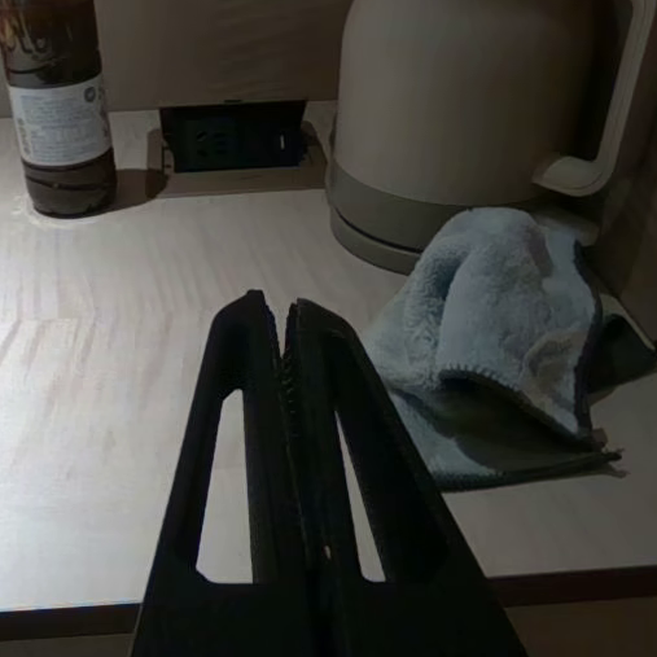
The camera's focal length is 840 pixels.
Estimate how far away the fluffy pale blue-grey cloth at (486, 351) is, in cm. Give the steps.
Physical span: about 12.6 cm
Edge pixels: (463, 212), (508, 482)
Apparent span = sqrt((508 - 463)^2 + (482 - 212)^2) = 274 px
Distance from the camera = focal length * physical span / apparent span = 840 * 12.6 / 274 = 38.6 cm
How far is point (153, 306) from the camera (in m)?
0.50
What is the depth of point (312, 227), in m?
0.57
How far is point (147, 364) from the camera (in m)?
0.45
